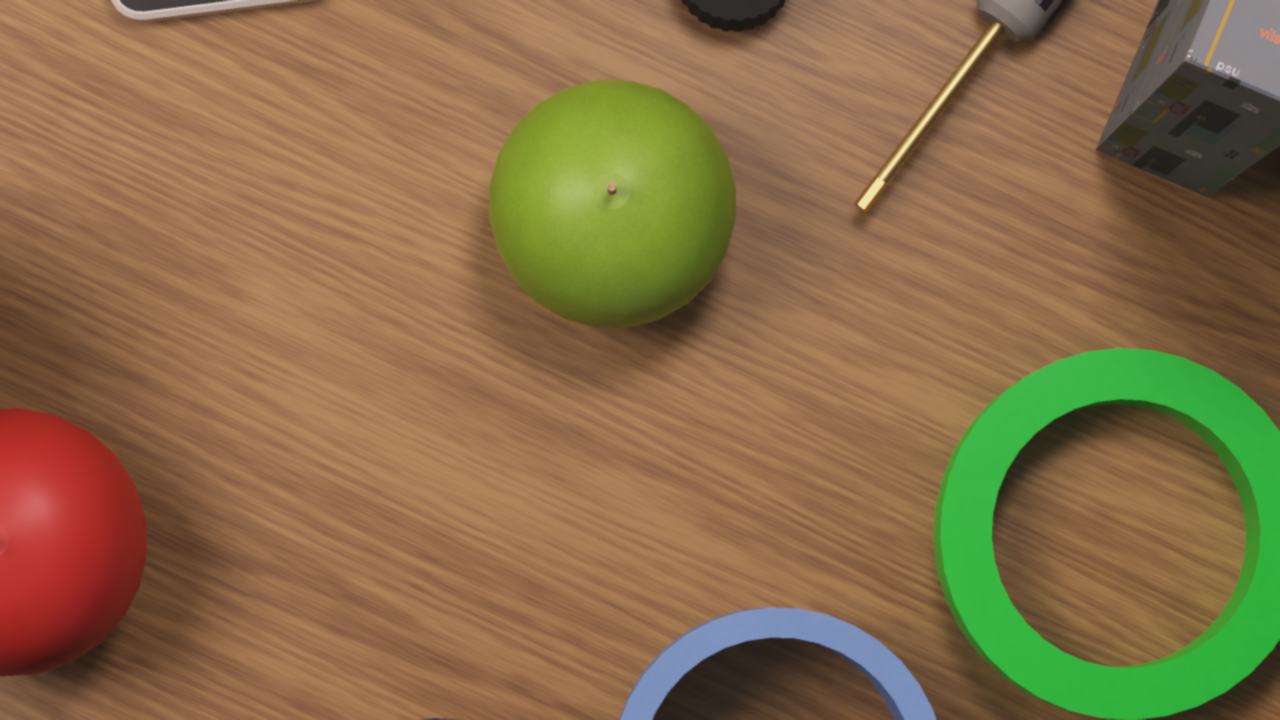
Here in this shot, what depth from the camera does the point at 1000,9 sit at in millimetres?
1007

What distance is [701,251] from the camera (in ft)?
3.188

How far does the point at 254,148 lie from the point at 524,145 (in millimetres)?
96

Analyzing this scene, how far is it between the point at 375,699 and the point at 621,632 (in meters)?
0.073

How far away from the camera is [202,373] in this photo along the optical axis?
1020 millimetres

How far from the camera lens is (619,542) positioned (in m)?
1.017

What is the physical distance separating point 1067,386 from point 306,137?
23.2 cm

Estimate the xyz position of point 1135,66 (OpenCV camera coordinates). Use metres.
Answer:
(0.142, -0.084, 1.007)

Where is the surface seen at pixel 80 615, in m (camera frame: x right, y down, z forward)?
(-0.153, 0.070, 0.960)

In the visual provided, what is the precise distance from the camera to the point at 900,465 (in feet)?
3.343

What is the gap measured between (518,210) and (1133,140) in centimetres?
17.4

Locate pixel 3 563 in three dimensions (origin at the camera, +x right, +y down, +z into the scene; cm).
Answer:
(-17.2, 5.5, 94.8)

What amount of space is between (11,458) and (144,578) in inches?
2.99

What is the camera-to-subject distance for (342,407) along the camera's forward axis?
102.0 centimetres

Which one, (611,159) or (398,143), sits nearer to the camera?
(611,159)

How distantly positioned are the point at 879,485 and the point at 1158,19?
0.510 ft

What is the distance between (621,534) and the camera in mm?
1017

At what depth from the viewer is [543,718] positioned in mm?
1014

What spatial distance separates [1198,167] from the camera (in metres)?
0.985
